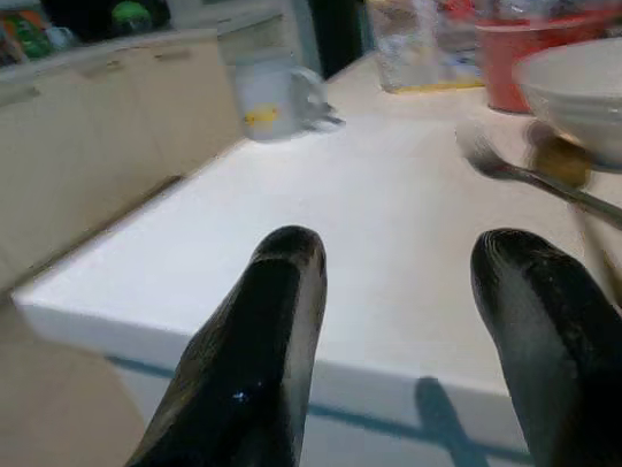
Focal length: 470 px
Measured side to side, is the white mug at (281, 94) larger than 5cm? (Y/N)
Y

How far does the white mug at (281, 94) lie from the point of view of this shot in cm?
46.5

